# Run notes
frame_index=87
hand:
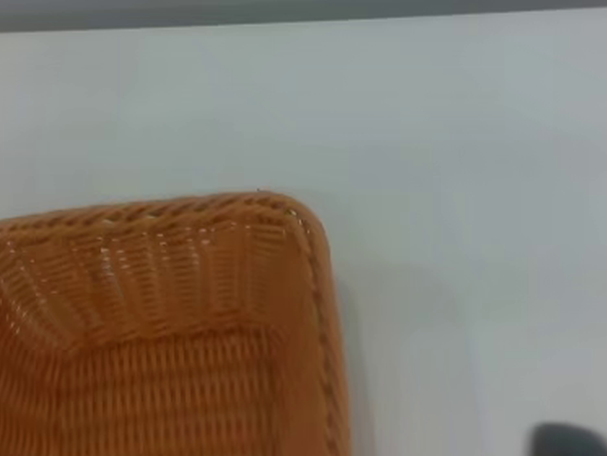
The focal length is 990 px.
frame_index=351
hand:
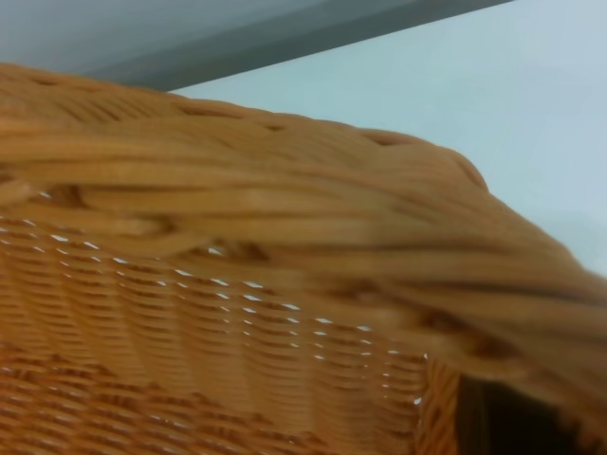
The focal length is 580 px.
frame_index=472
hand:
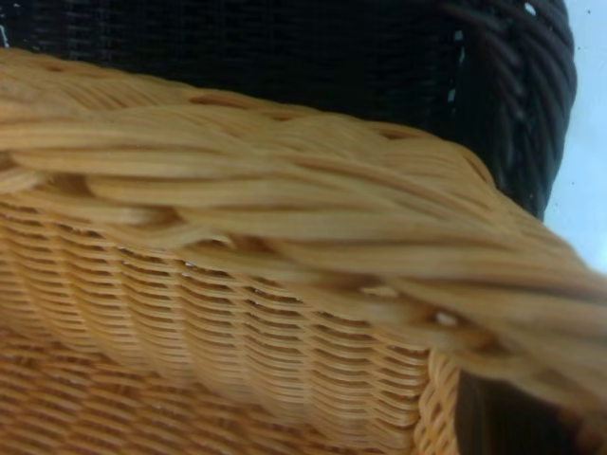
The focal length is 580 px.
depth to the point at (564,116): 130 mm.
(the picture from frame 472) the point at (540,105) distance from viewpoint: 129 mm.
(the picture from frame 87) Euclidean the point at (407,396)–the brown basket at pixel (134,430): 154 mm.
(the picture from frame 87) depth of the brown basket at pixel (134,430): 556 mm.
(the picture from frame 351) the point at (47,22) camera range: 529 mm.
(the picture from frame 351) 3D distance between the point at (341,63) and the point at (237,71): 109 mm.
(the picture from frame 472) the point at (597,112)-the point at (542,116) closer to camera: The point at (542,116).
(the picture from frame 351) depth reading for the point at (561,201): 489 mm.
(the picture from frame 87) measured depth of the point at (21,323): 557 mm.
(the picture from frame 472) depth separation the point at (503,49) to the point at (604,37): 112 mm.
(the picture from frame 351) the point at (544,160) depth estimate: 496 mm.
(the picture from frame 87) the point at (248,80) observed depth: 682 mm.
